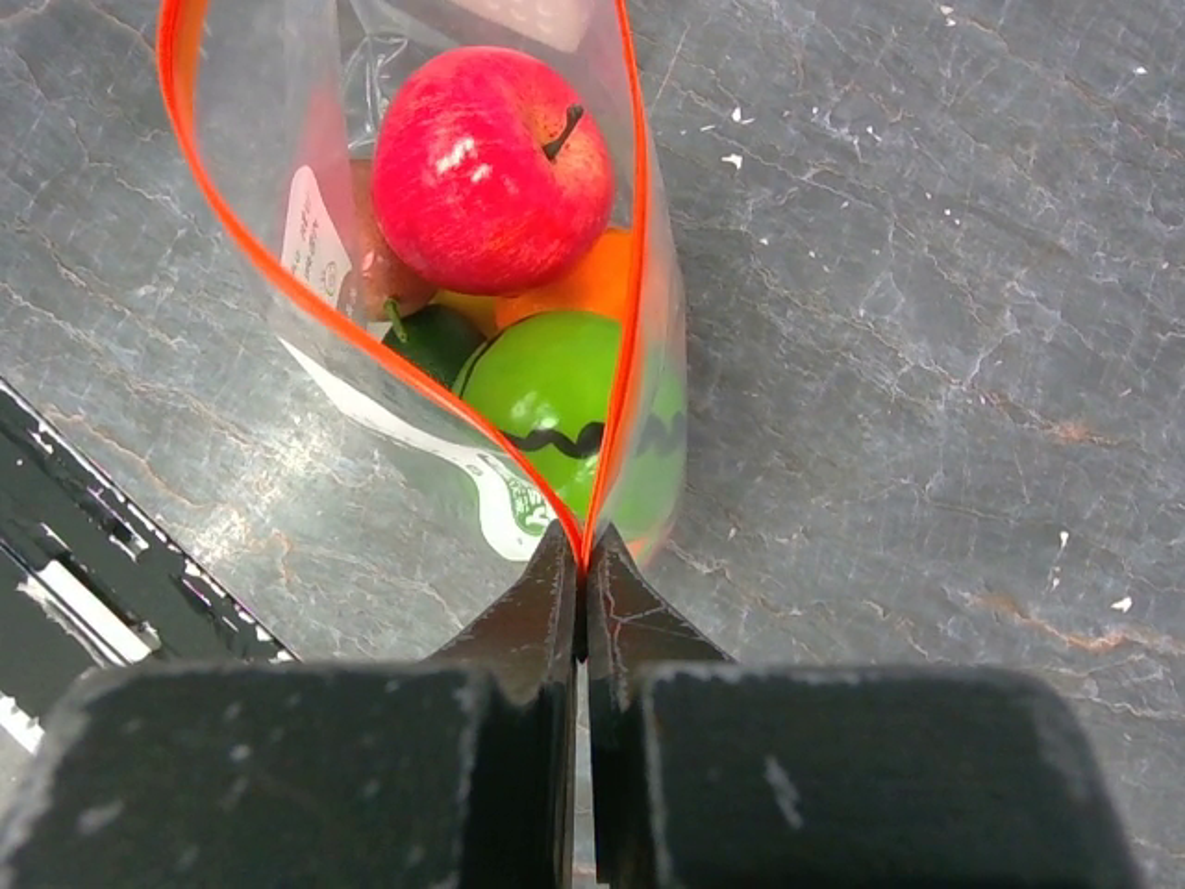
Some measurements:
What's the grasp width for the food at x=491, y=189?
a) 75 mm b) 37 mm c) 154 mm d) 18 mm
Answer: a
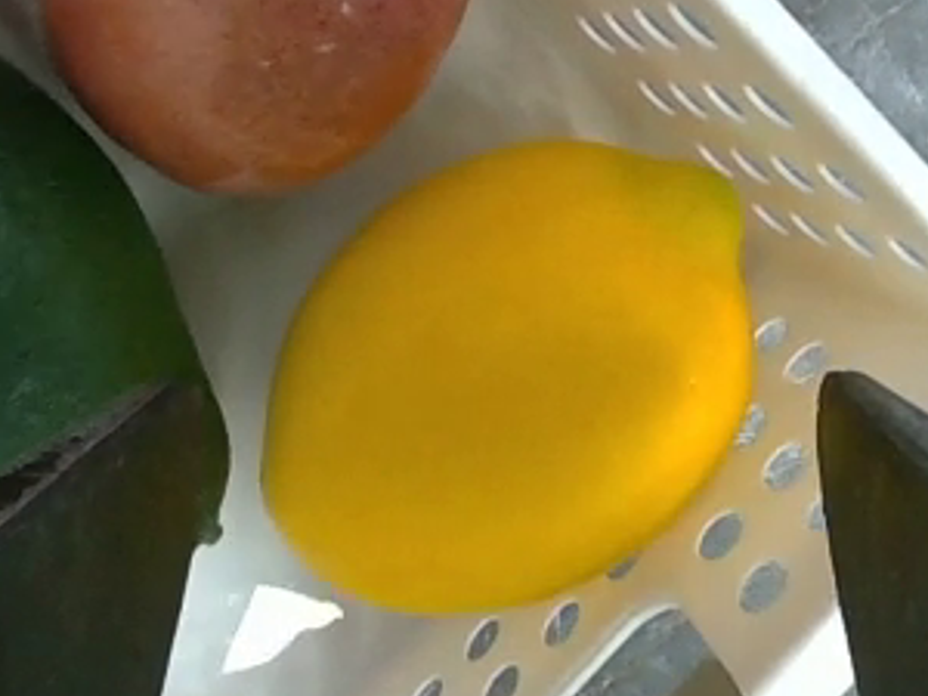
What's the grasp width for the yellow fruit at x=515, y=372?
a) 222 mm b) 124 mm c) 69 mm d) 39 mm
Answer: c
